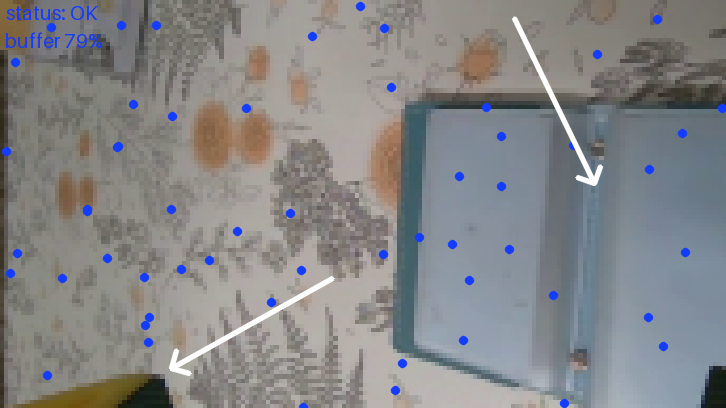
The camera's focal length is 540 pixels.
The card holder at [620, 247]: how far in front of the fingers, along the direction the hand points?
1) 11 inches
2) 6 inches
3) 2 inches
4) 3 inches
4)
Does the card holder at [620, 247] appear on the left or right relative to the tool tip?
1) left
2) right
2)
